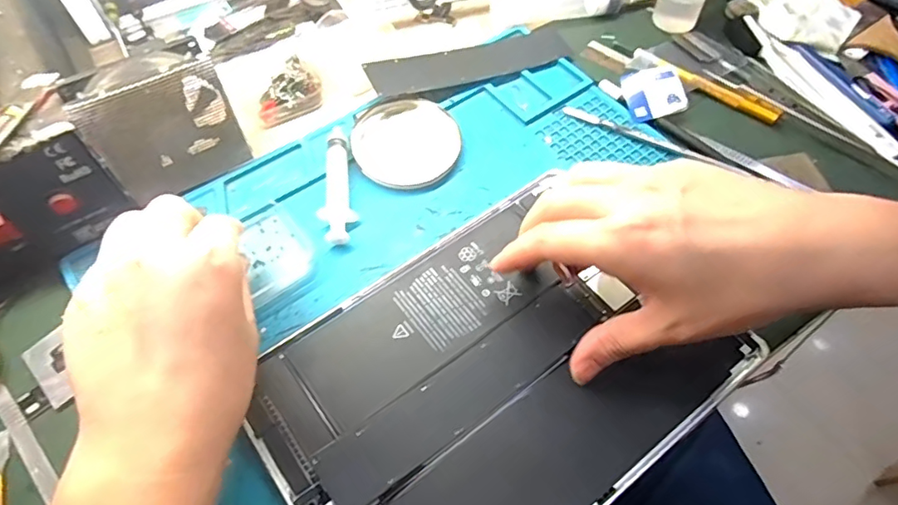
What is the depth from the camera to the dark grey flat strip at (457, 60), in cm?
40.9
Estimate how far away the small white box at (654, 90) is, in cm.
39.7
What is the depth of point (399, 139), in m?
0.368
